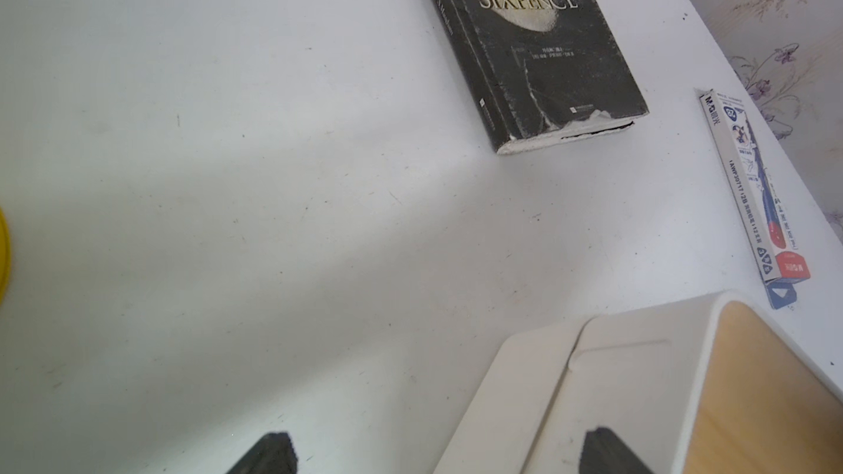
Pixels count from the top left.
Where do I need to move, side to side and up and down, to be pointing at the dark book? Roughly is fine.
8 cm right and 5 cm up
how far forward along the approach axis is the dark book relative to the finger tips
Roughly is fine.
approx. 23 cm
